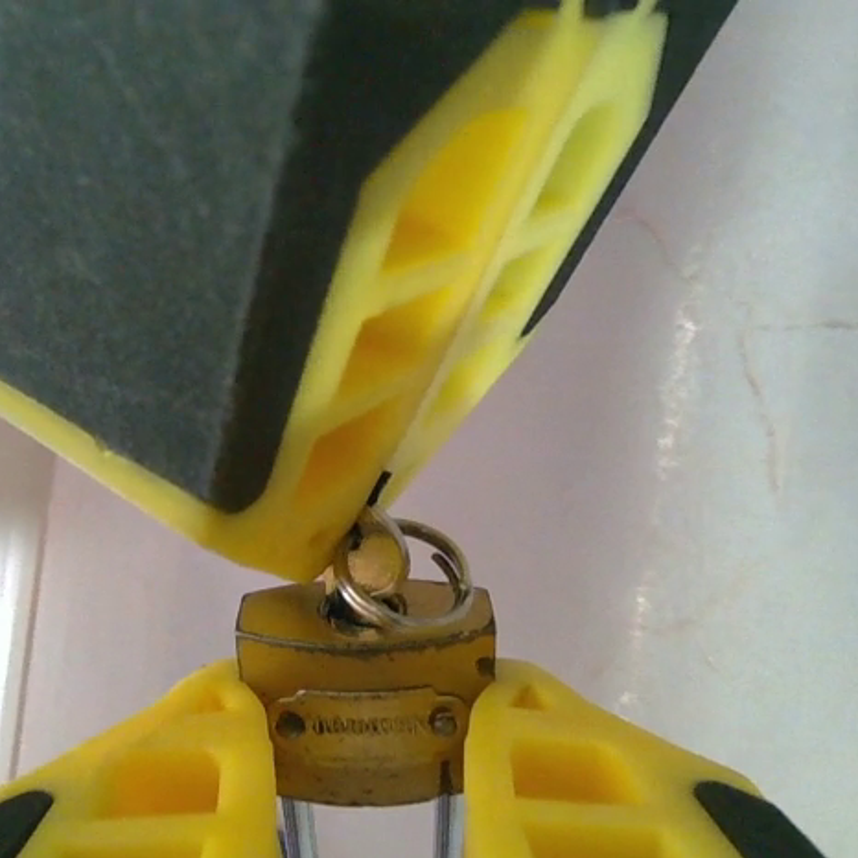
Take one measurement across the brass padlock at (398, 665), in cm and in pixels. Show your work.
Physical span ~ 2.7 cm
Endpoints: (267, 710), (494, 634)
Apparent span = sqrt((494 - 267)**2 + (710 - 634)**2) = 239 px
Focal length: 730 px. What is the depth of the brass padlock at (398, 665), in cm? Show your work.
Distance from the camera = focal length * physical span / apparent span = 730 * 2.7 / 239 = 8.2 cm
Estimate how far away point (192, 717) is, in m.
0.077
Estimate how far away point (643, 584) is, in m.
0.176
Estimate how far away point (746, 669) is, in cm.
15.6
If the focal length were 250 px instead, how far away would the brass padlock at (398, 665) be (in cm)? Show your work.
Distance from the camera = focal length * physical span / apparent span = 250 * 2.7 / 239 = 2.8 cm
